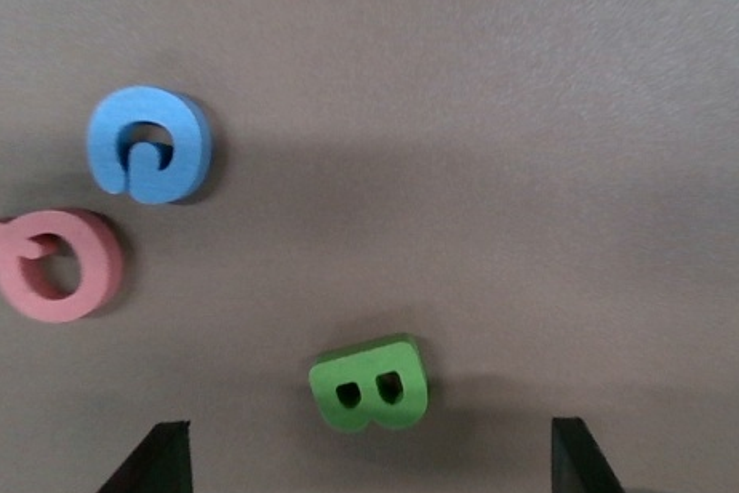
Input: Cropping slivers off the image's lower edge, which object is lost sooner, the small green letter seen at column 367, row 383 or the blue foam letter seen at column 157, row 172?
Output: the small green letter
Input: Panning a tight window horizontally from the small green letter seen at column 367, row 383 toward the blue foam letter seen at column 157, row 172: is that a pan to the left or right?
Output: left
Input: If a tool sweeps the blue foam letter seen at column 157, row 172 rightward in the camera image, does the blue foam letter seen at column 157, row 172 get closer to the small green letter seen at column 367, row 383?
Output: yes
